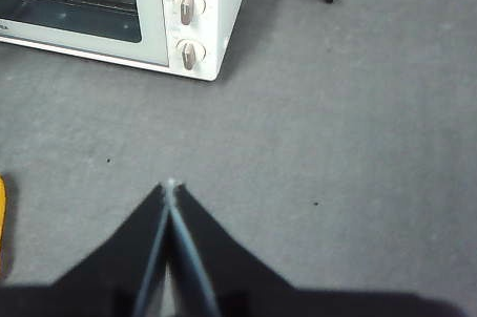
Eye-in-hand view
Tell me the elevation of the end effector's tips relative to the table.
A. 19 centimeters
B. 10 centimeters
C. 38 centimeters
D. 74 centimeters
C. 38 centimeters
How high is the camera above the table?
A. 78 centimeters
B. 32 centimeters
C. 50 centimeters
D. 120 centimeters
C. 50 centimeters
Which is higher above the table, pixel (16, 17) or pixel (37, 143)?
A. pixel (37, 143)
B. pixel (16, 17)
B. pixel (16, 17)
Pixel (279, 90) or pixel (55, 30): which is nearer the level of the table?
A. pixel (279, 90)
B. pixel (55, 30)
A. pixel (279, 90)
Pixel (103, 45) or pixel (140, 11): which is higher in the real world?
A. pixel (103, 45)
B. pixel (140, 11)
B. pixel (140, 11)
